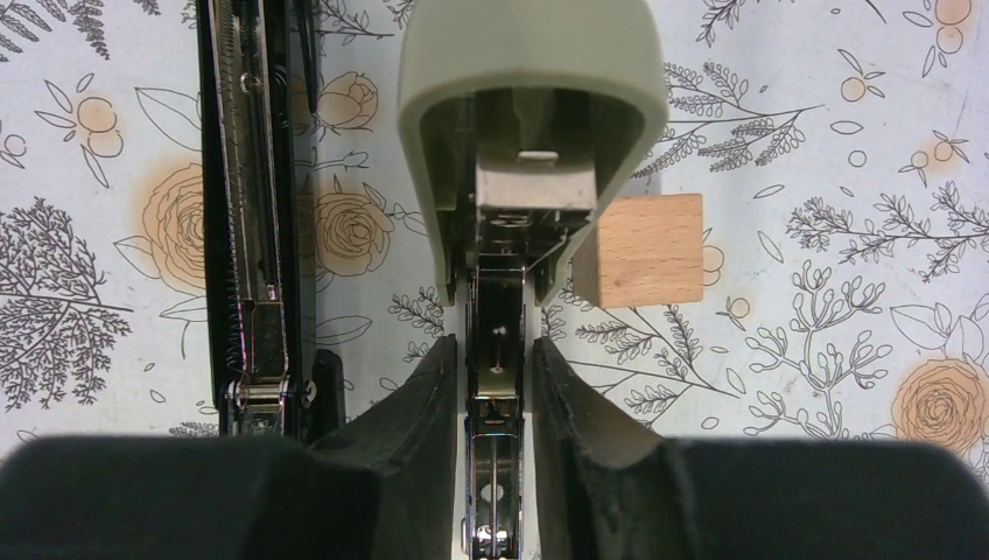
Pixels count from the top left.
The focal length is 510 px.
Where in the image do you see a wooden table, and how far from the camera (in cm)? wooden table not found
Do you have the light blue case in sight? no
Tell me whether the jaws would still fall short of the wooden block seen at column 647, row 249 once pushed 3 cm along their axis. no
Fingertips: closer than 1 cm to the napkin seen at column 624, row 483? not visible
How far away is the narrow shiny metal rail seen at column 502, row 338 from the hand's fingertips? 2.5 cm
